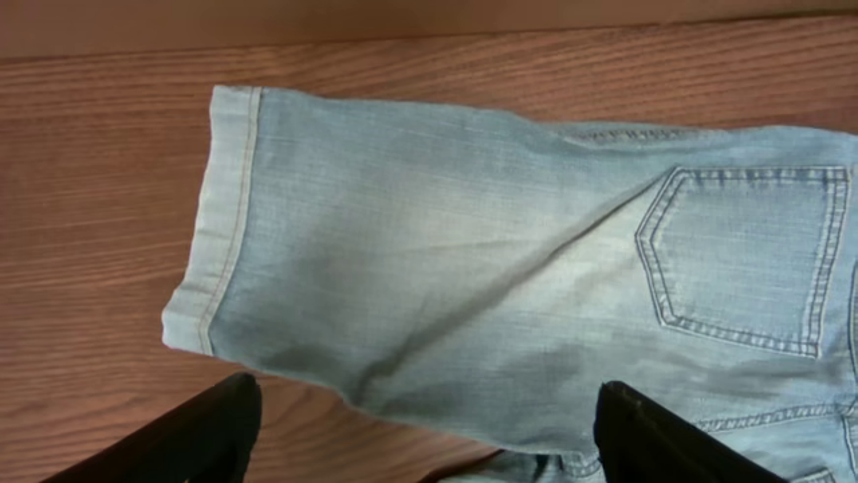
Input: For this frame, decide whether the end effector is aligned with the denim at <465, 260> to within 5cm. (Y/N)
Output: N
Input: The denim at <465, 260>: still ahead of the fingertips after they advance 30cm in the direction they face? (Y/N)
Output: N
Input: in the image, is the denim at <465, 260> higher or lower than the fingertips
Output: higher
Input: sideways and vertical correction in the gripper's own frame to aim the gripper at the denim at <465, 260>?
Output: 2.6cm to the right, 7.9cm down
